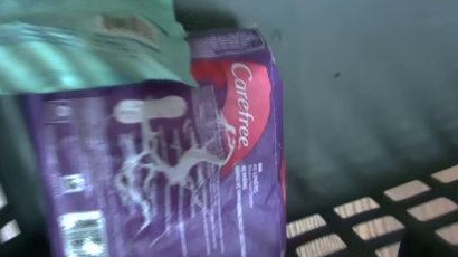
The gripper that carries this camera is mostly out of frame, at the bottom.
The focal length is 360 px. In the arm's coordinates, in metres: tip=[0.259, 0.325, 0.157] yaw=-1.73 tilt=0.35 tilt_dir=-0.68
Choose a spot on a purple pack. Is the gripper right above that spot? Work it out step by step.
Purple pack: pixel (161, 151)
Spot straight below the gripper: (187, 171)
Offset right in the picture ≈ -0.013 m
Offset up in the picture ≈ 0.009 m
Picture right, in the arm's axes = (cos(yaw), sin(yaw)) = (cos(-1.73), sin(-1.73)) = (-0.159, -0.987)
Picture up, in the arm's axes = (-sin(yaw), cos(yaw)) = (0.987, -0.159)
Move = offset right × picture right + offset up × picture up = -0.013 × (-0.159, -0.987) + 0.009 × (0.987, -0.159) = (0.011, 0.011) m
Goal = tip + move = (0.259, 0.325) + (0.011, 0.011) = (0.270, 0.336) m
Length of the move = √(0.011² + 0.011²) = 0.016 m
Lined up (within 0.02 m)? 0.016 < 0.02, so yes
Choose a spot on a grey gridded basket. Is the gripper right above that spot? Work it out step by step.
Grey gridded basket: pixel (413, 19)
Spot straight below the gripper: (187, 171)
Offset right in the picture ≈ 0.156 m
Offset up in the picture ≈ 0.081 m
Picture right, in the arm's axes = (cos(yaw), sin(yaw)) = (cos(-1.73), sin(-1.73)) = (-0.159, -0.987)
Picture up, in the arm's axes = (-sin(yaw), cos(yaw)) = (0.987, -0.159)
Move = offset right × picture right + offset up × picture up = 0.156 × (-0.159, -0.987) + 0.081 × (0.987, -0.159) = (0.055, -0.167) m
Goal = tip + move = (0.259, 0.325) + (0.055, -0.167) = (0.314, 0.158) m
Length of the move = √(0.055² + (-0.167)²) = 0.176 m
Lined up (within 0.02 m)? 0.176 ≥ 0.02, so no
